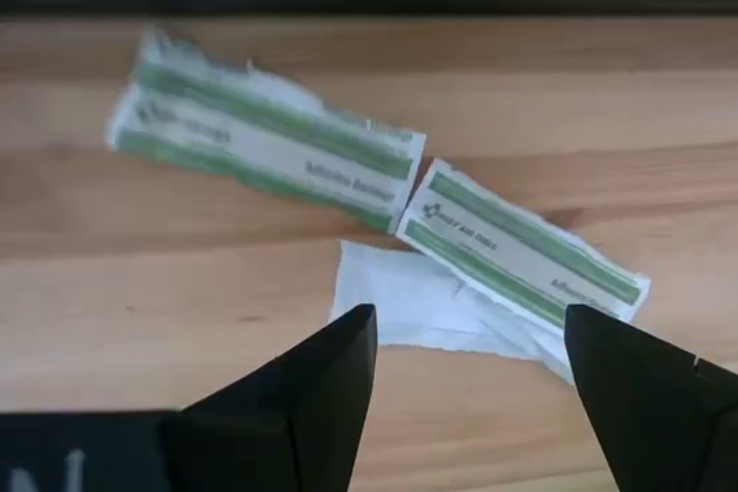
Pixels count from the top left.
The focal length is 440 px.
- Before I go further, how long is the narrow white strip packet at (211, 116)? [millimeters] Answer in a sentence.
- The longest visible dimension of the narrow white strip packet at (211, 116) is 83 millimeters.
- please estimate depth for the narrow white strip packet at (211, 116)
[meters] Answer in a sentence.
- Looking through the camera, the narrow white strip packet at (211, 116) is about 0.125 meters away.
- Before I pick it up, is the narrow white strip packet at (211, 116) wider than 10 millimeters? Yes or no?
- yes
